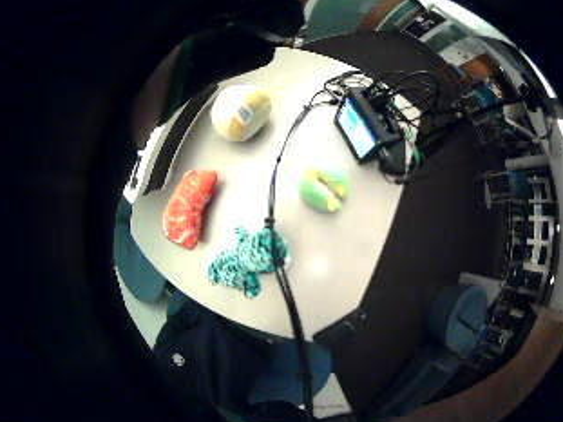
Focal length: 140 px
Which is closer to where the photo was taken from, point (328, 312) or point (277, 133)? point (328, 312)
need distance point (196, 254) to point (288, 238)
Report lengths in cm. 22.1
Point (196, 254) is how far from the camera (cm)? 29.0
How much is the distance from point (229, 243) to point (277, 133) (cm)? 25.1
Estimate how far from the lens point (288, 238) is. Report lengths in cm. 26.0
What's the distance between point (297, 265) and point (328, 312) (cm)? 11.6
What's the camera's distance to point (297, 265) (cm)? 24.8
